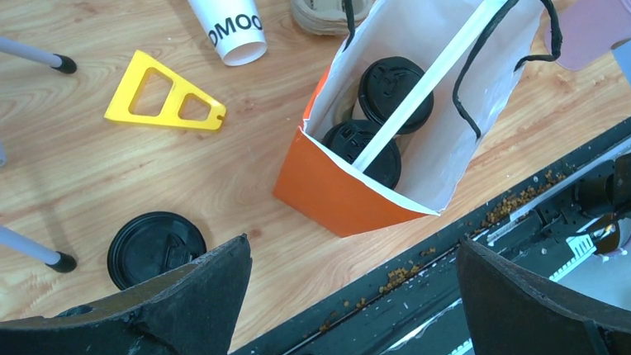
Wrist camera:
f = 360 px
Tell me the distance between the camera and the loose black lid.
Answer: ~37.8 cm
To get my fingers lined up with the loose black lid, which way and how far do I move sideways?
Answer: 21.3 cm left
